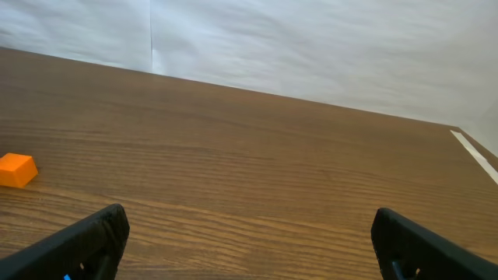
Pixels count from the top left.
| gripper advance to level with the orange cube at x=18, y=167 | 131 mm. |
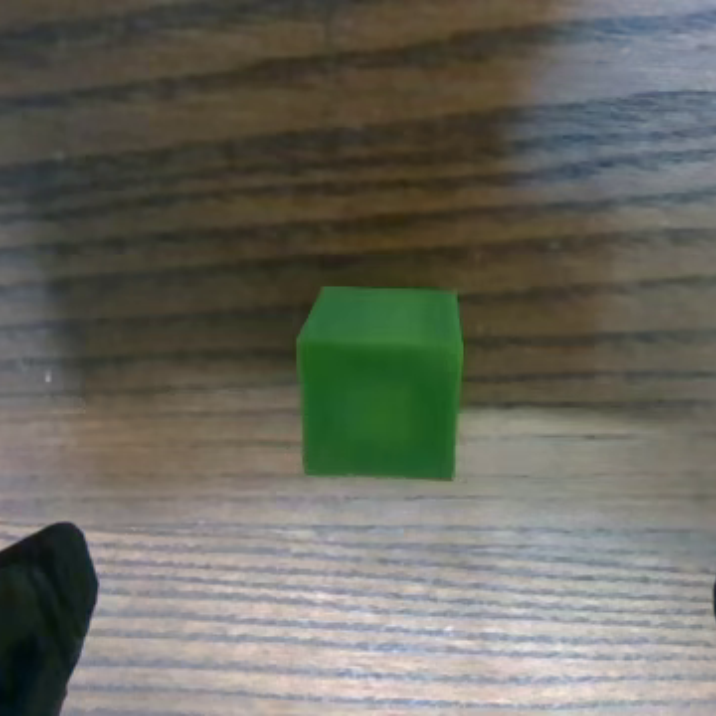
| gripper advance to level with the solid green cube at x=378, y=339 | 21 mm. |
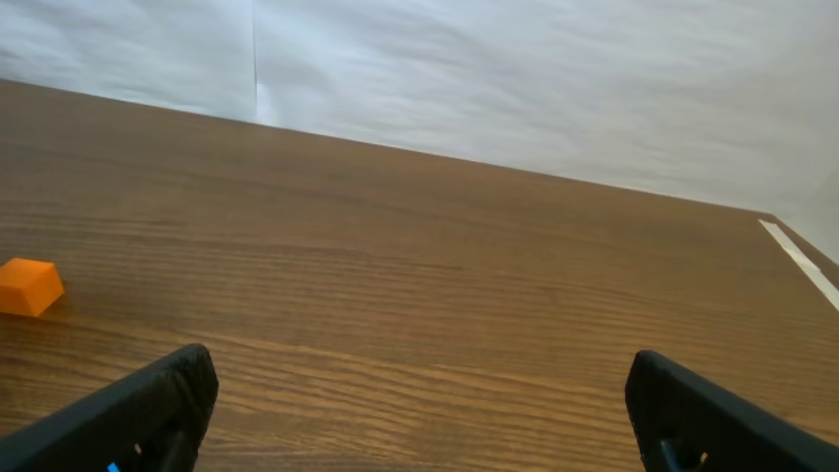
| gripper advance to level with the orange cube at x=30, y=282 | 131 mm. |
